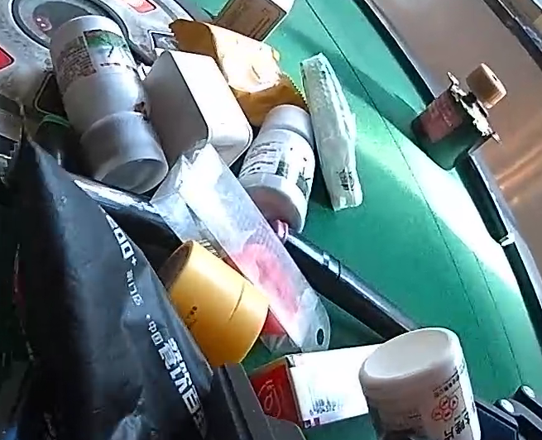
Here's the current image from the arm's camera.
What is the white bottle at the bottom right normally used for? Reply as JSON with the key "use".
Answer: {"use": "holding and storing contents such as pills or liquid"}
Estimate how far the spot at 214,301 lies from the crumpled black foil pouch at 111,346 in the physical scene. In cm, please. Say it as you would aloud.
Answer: six centimetres
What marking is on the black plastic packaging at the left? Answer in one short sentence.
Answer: It has white printed lettering on it.
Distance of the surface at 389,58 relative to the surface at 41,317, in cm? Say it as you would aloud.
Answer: fifty-one centimetres
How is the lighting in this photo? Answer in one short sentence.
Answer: The lighting is bright and uneven, with strong highlights on some objects and deep shadows elsewhere.
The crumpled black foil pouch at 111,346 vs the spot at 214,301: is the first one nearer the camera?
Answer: yes
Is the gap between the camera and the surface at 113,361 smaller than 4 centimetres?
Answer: no
